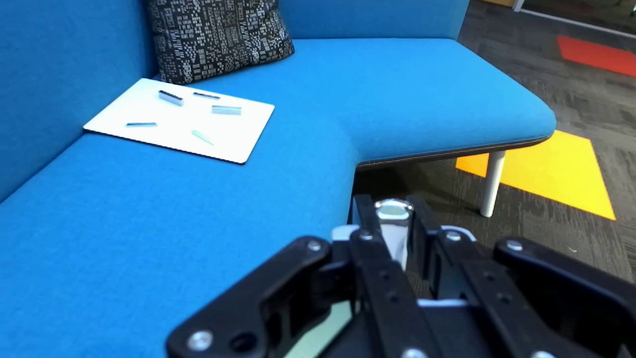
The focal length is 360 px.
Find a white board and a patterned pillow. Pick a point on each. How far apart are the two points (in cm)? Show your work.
White board: at (230, 131), depth ≈ 67.6 cm
Patterned pillow: at (219, 36), depth ≈ 79.6 cm
Difference across the image ≈ 22.8 cm
Depth difference = 79.6 − 67.6 = 12.0 cm
Straight-line distance = √(difference across the image² + depth difference²) = √(22.8² + 12.0²) = 25.8 cm
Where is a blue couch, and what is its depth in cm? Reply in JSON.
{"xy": [140, 223], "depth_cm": 52.2}
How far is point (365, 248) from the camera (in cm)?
11.9
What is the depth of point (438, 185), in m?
1.321
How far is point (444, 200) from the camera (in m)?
1.264
